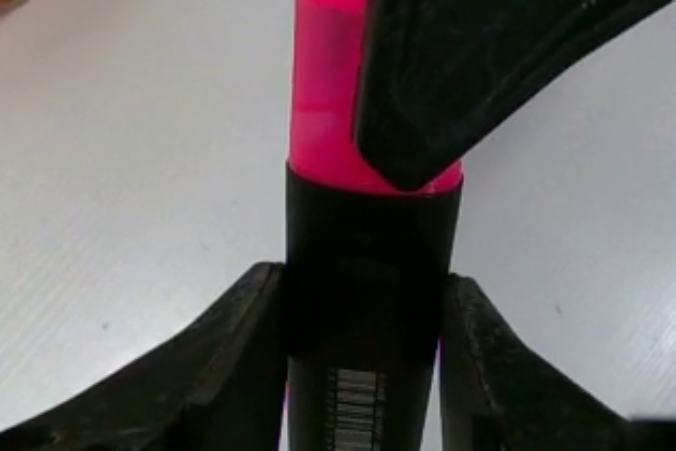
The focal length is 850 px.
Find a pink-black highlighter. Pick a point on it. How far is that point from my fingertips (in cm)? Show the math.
Where the fingertips would meet: pixel (362, 289), depth ≈ 14.9 cm
Pink-black highlighter: pixel (370, 245), depth ≈ 13.1 cm
Forward = object depth − fingertip depth = 13.1 − 14.9 = -1.8 cm
Right of the fingertips ≈ 0.2 cm
Down from the fingertips ≈ -0.9 cm
Distance = √(forward² + right² + down²) = √((-1.8)² + 0.2² + (-0.9)²) = 2.0 cm
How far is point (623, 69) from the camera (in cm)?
43.4
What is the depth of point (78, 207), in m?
0.377
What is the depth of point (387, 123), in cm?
11.3
